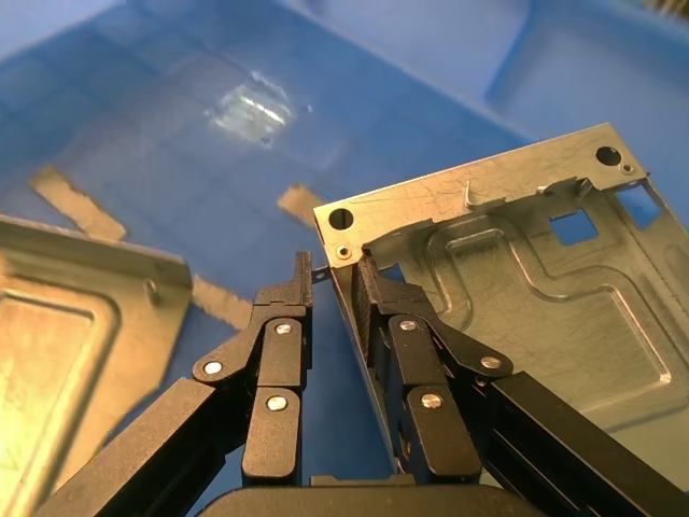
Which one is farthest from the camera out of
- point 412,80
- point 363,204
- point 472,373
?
point 412,80

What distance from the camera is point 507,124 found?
289 millimetres

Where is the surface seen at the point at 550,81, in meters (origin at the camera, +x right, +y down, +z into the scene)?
(0.120, -0.103, 0.283)

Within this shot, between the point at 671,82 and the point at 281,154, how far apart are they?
0.684 feet

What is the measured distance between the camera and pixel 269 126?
0.837 ft

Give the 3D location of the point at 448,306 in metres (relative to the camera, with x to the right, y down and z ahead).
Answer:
(0.035, 0.017, 0.164)

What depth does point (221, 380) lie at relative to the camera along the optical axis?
0.094 meters

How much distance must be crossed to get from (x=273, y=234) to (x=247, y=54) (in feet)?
0.400

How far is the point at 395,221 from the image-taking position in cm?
16.3

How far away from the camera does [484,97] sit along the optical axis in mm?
290

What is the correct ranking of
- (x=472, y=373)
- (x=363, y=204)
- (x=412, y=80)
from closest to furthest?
(x=472, y=373), (x=363, y=204), (x=412, y=80)

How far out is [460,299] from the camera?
16.5 cm

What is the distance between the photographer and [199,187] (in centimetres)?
23.0

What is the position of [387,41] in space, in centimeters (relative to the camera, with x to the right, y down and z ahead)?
(2.5, -13.3, 29.1)

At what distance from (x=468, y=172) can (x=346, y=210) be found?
0.046 metres

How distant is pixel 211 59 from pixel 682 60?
24.9 centimetres

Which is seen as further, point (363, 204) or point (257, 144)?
point (257, 144)

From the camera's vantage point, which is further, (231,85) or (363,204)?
(231,85)

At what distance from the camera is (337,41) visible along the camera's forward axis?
0.954ft

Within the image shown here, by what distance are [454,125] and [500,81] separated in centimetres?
3.9

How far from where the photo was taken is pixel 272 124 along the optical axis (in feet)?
0.842

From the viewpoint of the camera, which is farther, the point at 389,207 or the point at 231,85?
the point at 231,85

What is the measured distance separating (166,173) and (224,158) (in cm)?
3.0
